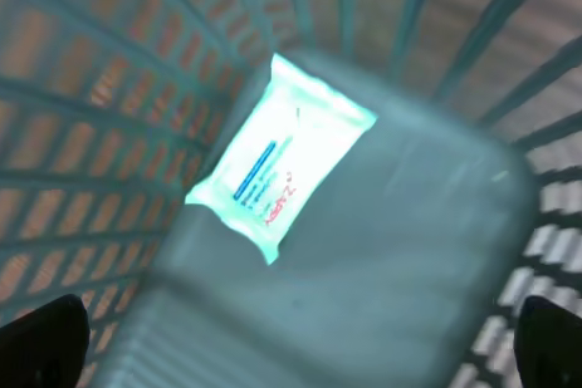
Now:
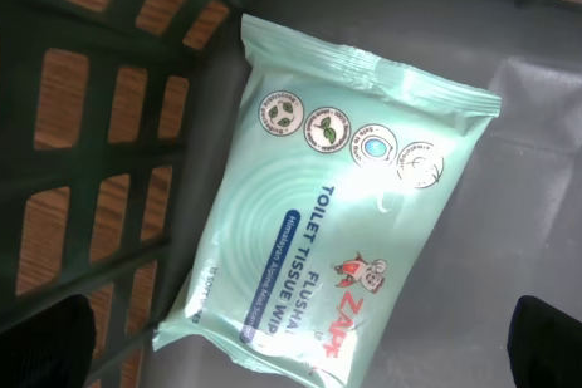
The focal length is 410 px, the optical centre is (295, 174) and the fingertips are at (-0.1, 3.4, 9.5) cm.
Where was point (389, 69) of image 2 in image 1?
[333, 94]
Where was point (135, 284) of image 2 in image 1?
[188, 165]
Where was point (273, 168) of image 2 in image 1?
[270, 122]
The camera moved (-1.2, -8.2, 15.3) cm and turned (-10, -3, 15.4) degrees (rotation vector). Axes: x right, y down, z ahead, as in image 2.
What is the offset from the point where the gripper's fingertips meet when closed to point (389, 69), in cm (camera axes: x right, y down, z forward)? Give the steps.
Match in image 1: (333, 94)
Lens distortion: small
Without the rotation = (333, 94) rotated by (10, 3, -15.4) degrees = (323, 6)
Parallax in x = 323 - 389 = -66 px
Pixels from centre = 323 - 295 = 28 px
Depth = (focal length × move right - pixels from centre × move ahead) / parallax = (410 × (-1.2) - 28 × 15.3) / (-66) = (-492 - 428.4) / (-66) = -920.4 / (-66) = 13.9 cm
Right of the camera = (x - centre x) × depth / focal length = (389 - 295) × 13.9 / 410 = 3.2 cm
Down from the camera = (y - centre y) × depth / focal length = (69 - 174) × 13.9 / 410 = -3.6 cm
Offset = (right, down, depth) - fingertips = (3.2, -3.6, 13.9) - (-0.1, 3.4, 9.5) = (3.3, -7.0, 4.4) cm
Between the fingers? no
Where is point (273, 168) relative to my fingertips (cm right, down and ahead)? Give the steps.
Match in image 1: (270, 122)
Lens distortion: small
Without the rotation = (270, 122) rotated by (10, 3, -15.4) degrees = (268, 54)
Parallax in y = 54 - 168 = -114 px
Pixels from centre = 54 - 174 = -120 px
Depth = (focal length × move down - pixels from centre × move ahead) / parallax = (410 × (-8.2) - (-120) × 15.3) / (-114) = (-3362 - (-1836)) / (-114) = -1526 / (-114) = 13.4 cm
Right of the camera = (x - centre x) × depth / focal length = (273 - 295) × 13.4 / 410 = -0.7 cm
Down from the camera = (y - centre y) × depth / focal length = (168 - 174) × 13.4 / 410 = -0.2 cm
Offset = (right, down, depth) - fingertips = (-0.7, -0.2, 13.4) - (-0.1, 3.4, 9.5) = (-0.6, -3.6, 3.9) cm
Between the fingers? no
